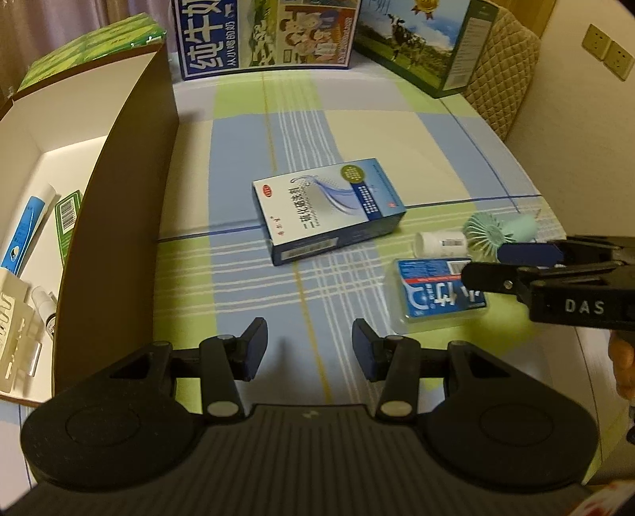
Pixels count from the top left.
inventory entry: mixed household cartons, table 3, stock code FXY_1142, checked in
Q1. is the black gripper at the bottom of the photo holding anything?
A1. no, its two jaws are open with nothing between them.

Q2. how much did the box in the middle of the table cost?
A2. i can't tell what it cost from the photo.

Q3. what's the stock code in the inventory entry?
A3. FXY_1142

Q4. I need to know which of the brown open box at (118, 198) and the packet at (432, 296) is farther from the camera. Answer in a sentence.
A4. The packet is deeper.

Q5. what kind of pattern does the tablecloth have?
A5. a plaid check

